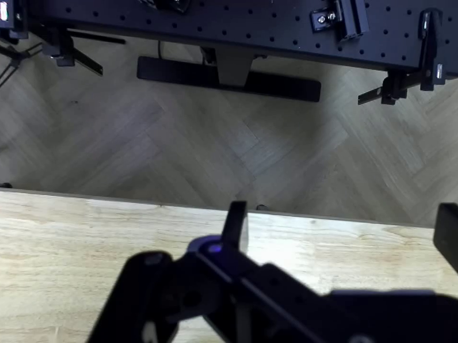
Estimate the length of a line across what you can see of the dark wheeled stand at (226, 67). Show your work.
True size ≈ 60.1 cm
Endpoints: (140, 56), (314, 80)
Size in pixels = √((314 − 140)² + (80 − 56)²) = 176 px
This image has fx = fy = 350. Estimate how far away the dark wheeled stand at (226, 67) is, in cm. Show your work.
Depth = focal length × true size ÷ size in pixels = 350 × 60.1 ÷ 176 = 119.5 cm
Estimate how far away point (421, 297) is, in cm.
9.5
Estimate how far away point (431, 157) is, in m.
1.386
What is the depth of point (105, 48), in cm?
117.5
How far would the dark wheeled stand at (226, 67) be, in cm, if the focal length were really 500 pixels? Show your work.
Depth = focal length × true size ÷ size in pixels = 500 × 60.1 ÷ 176 = 170.7 cm
